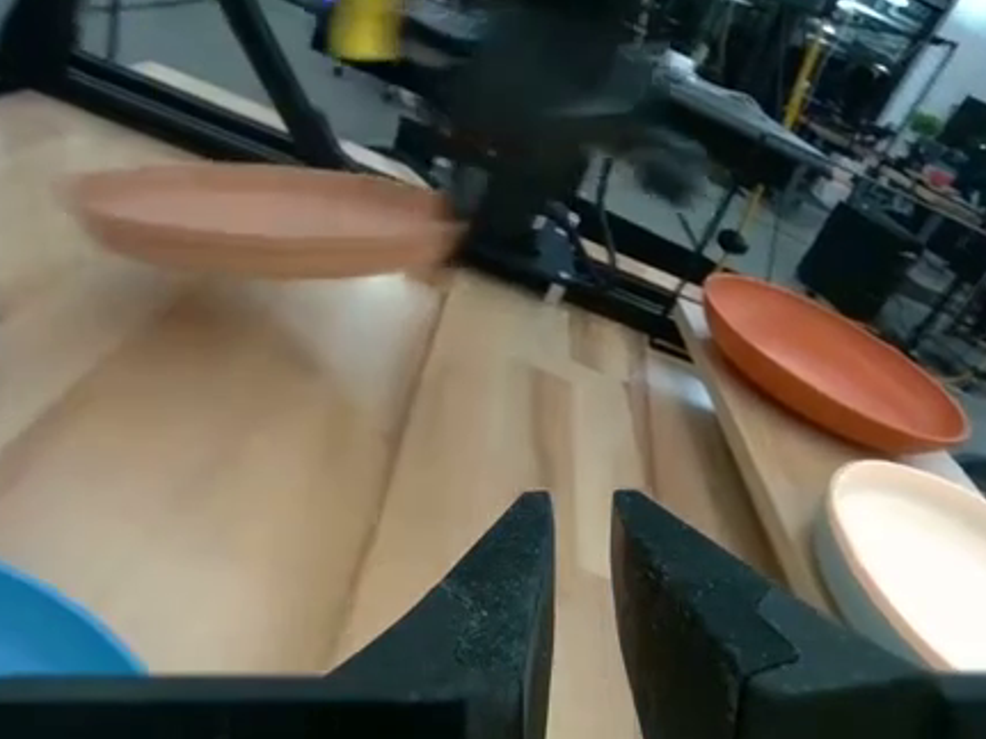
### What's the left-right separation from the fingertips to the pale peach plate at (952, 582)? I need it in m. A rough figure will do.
0.20 metres to the right.

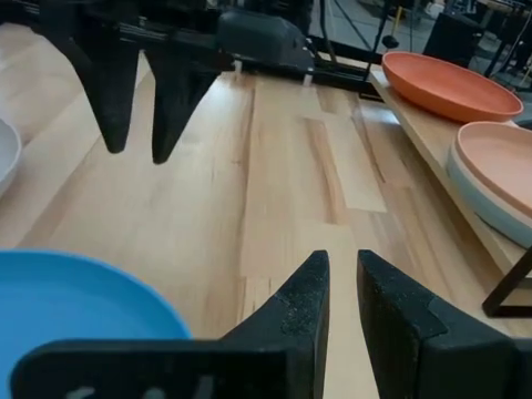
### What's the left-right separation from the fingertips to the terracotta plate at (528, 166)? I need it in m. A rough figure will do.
0.21 metres to the right.

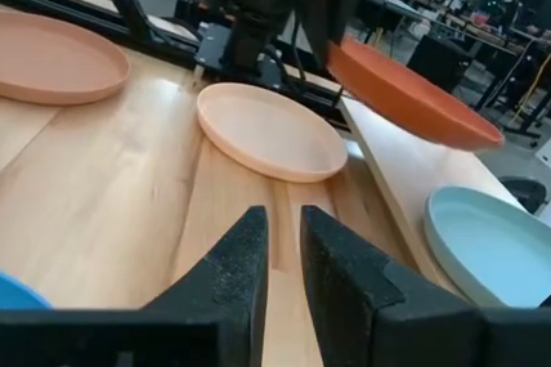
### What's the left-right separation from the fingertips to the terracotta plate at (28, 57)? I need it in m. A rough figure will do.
0.25 metres to the left.

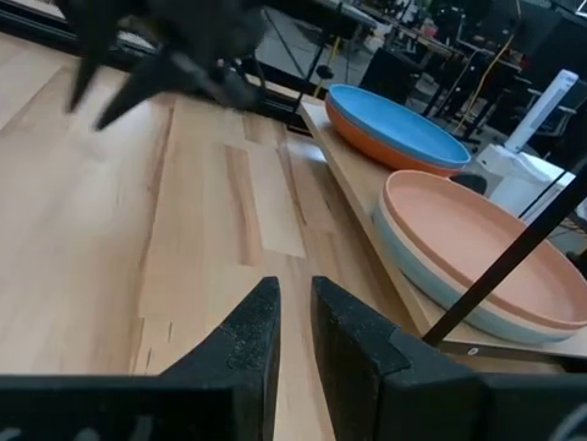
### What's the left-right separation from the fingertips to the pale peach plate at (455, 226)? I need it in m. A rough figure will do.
0.18 metres to the right.

